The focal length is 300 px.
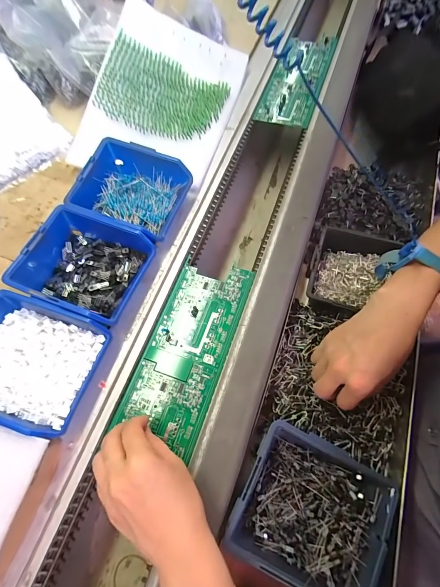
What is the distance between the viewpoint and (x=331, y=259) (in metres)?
0.412

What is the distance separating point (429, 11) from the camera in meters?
0.633

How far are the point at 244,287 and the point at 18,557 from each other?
349mm

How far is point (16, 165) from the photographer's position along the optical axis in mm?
461

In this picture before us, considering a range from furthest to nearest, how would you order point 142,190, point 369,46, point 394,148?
point 369,46, point 394,148, point 142,190

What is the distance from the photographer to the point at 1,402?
301mm

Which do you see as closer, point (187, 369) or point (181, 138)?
point (187, 369)

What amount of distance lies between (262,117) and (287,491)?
21.58 inches

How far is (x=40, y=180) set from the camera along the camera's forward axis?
0.473m

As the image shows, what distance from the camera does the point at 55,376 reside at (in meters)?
0.324

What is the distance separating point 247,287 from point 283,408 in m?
0.151

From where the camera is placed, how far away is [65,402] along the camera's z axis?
30.8 cm

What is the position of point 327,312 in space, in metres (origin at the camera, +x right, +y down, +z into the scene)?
(0.145, 0.026, 0.398)

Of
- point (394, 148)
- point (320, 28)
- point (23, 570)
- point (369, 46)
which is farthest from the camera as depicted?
point (320, 28)

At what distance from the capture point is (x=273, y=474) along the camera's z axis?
1.044 feet

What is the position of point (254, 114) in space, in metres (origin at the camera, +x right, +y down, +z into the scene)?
(0.061, -0.307, 0.511)

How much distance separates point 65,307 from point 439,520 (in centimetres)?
45.5

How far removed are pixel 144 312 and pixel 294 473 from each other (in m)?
0.245

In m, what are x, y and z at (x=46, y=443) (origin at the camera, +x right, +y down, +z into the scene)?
(-0.161, 0.140, 0.281)

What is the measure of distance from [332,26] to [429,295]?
3.207 ft

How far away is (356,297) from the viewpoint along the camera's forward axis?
1.259ft

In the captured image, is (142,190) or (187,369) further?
(142,190)

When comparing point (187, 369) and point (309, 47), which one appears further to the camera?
point (309, 47)
